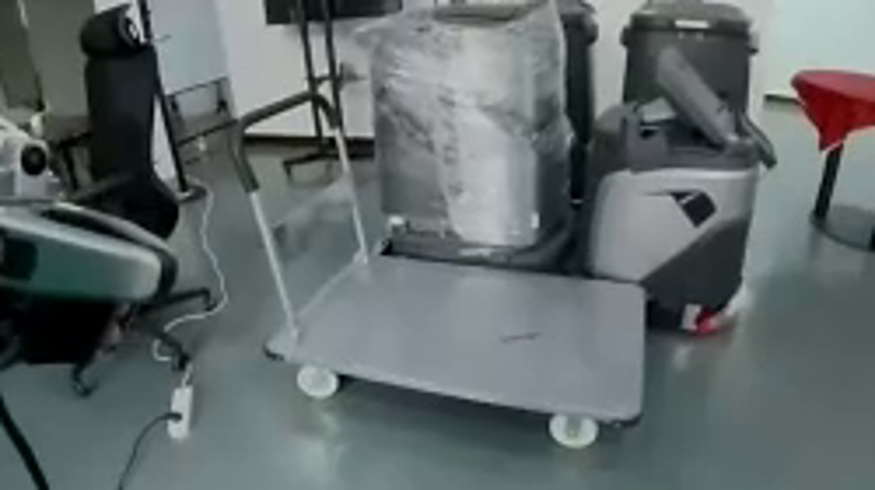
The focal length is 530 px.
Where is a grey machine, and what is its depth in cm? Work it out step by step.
Pixel: (680, 159)
Edges: (597, 138), (756, 181)
Apparent size = sqrt((756 - 597)^2 + (181 - 138)^2) = 165 px
Real size: about 51.1 cm
Distance = focal length * real size / apparent size = 530 * 51.1 / 165 = 164.1 cm
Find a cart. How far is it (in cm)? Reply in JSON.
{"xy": [547, 344], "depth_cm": 150.2}
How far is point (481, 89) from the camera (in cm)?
172.0
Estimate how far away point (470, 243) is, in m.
1.959
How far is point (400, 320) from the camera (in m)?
1.658
